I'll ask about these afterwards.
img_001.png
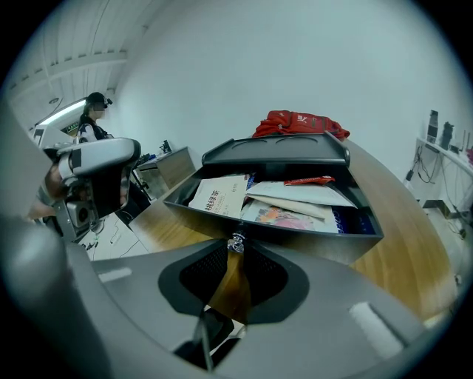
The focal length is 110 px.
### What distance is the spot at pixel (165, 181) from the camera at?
115.7 cm

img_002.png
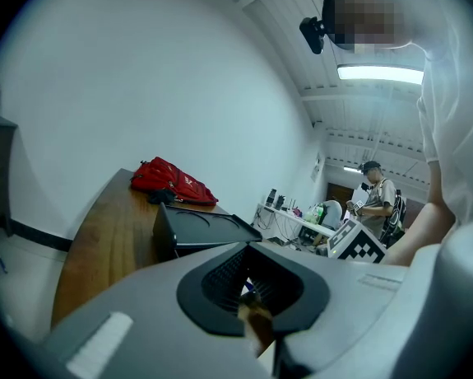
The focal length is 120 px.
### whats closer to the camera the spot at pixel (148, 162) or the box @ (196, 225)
the box @ (196, 225)

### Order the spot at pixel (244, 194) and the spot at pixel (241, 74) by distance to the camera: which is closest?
the spot at pixel (241, 74)

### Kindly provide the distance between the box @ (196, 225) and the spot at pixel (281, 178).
190.6 cm

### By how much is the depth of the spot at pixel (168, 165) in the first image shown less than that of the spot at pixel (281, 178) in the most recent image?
79.1 cm

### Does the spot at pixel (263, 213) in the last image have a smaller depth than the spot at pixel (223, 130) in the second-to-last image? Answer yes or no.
no

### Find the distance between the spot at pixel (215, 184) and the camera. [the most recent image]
117.3 cm

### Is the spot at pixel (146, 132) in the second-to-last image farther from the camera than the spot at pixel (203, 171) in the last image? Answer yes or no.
yes

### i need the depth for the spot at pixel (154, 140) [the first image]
159.0 cm

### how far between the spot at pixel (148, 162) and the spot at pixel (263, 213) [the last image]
150.4 cm

